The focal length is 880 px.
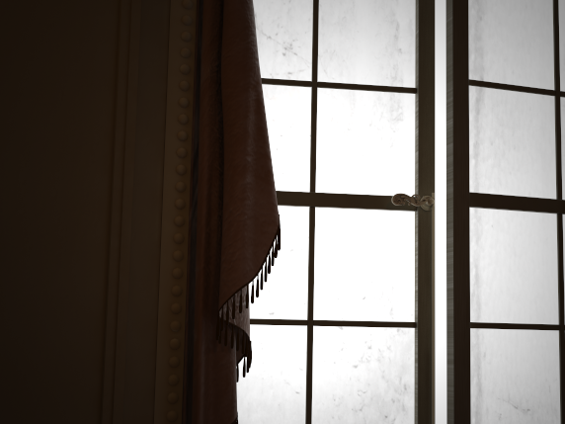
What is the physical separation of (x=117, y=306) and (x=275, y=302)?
49cm

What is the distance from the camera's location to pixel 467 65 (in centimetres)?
226

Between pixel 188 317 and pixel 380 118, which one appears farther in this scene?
pixel 380 118

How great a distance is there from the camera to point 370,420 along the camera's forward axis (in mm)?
2225

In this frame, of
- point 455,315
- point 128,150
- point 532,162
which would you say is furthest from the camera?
point 532,162

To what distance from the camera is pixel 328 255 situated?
7.46 feet

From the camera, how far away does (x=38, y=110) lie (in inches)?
74.4

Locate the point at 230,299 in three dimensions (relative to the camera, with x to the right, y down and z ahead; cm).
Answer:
(-11, 19, 189)

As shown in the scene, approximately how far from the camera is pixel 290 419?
2.20 m

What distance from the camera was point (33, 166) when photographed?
6.14 ft

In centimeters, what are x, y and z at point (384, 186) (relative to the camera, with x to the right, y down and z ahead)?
(27, -7, 232)

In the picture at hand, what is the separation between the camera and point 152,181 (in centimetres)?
196

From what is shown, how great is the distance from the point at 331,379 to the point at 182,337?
480mm

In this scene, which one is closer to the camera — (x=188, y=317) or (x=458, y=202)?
(x=188, y=317)

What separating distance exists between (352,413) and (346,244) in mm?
434

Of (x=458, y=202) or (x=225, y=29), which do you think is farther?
(x=458, y=202)

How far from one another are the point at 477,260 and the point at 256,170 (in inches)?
26.5

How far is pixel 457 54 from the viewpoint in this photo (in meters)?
2.26

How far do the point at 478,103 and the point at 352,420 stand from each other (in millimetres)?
884

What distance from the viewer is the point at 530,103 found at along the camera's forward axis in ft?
7.64

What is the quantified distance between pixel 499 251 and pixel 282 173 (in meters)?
0.60

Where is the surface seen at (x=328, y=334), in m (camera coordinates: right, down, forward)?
(0.12, 0.32, 2.24)

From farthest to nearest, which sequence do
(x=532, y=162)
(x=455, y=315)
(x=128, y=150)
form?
(x=532, y=162), (x=455, y=315), (x=128, y=150)
